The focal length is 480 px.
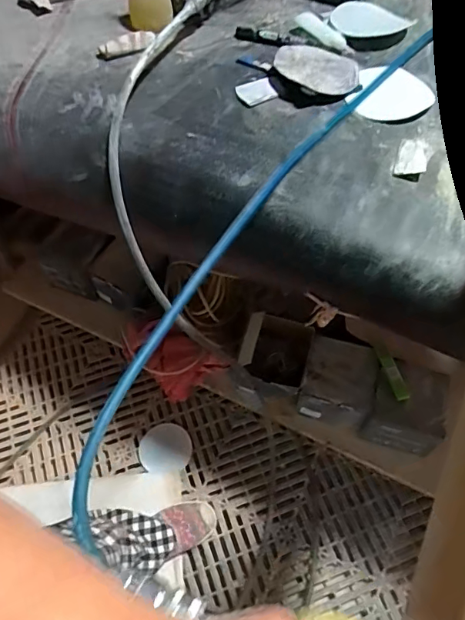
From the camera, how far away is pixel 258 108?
0.625 m

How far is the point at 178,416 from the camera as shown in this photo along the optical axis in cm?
112.2

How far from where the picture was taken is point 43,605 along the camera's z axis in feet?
0.618

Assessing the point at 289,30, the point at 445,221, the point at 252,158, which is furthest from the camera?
the point at 289,30

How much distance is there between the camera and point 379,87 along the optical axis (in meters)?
0.624

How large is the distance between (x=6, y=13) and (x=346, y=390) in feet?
2.786

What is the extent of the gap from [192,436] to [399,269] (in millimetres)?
733

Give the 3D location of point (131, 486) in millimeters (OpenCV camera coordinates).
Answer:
(-220, 384, 1044)

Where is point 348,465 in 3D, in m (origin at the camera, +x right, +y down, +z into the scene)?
(0.255, 0.341, 1.056)

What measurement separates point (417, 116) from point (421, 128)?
1.6cm

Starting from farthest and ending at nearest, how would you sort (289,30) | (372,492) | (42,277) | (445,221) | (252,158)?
(42,277) > (372,492) > (289,30) > (252,158) > (445,221)

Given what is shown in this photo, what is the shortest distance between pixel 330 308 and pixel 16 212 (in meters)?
1.135

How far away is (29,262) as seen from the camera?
3.940 ft

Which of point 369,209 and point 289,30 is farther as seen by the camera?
point 289,30

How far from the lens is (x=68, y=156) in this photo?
0.630 m

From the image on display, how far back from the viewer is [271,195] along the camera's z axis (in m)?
0.544

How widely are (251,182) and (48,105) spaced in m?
0.312

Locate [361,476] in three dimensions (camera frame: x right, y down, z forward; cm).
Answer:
(28.0, 36.1, 104.1)

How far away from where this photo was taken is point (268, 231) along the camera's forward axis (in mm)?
549

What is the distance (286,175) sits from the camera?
555mm

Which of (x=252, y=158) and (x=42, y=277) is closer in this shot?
(x=252, y=158)

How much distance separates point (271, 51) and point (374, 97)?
0.537 ft

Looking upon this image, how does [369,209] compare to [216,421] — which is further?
[216,421]
